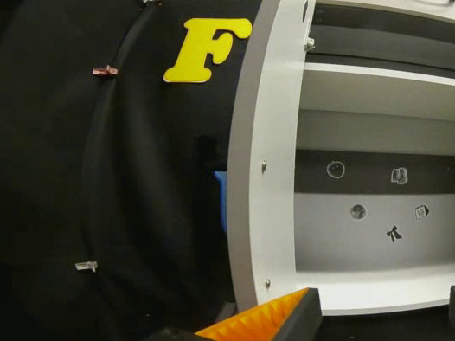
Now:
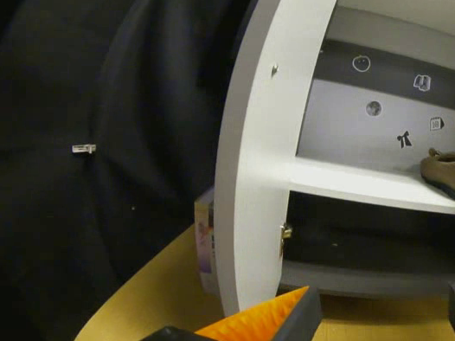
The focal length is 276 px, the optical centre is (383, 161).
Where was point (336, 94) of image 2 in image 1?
[319, 206]
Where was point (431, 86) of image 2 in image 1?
[408, 177]
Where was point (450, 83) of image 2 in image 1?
[426, 169]
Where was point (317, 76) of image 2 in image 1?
[297, 190]
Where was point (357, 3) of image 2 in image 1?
[319, 105]
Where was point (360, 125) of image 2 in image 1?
[348, 231]
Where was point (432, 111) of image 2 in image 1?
[414, 201]
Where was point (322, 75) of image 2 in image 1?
[302, 189]
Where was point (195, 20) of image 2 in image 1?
[161, 130]
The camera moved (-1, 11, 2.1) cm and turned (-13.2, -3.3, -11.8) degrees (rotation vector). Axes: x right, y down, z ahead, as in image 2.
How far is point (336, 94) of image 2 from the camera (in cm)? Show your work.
In image 1: (319, 206)
Lens distortion: too large to triangulate
Depth ≈ 66.0 cm
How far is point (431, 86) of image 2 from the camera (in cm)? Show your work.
In image 1: (408, 177)
Lens distortion: too large to triangulate
Depth ≈ 69.0 cm
